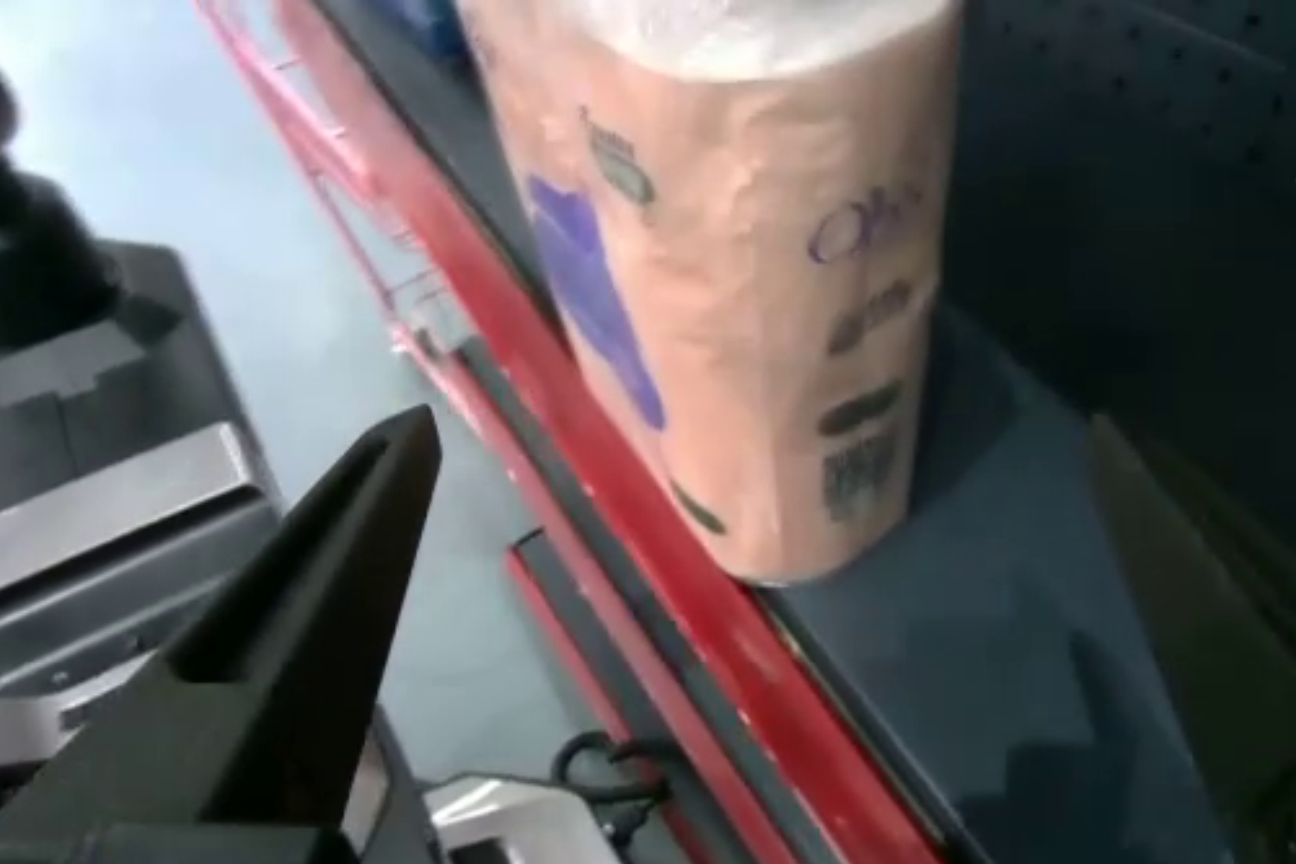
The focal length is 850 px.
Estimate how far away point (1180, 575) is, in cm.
9.5
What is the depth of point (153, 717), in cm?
7.1
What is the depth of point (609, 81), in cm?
15.4
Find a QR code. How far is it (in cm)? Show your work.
Pixel: (860, 466)
Endpoints: (822, 497), (895, 457)
Size in the image = sqrt((895 - 822)**2 + (497 - 457)**2) = 83 px
Real size ~ 2.5 cm
Distance = focal length * real size / size in the image = 850 * 2.5 / 83 = 25.6 cm
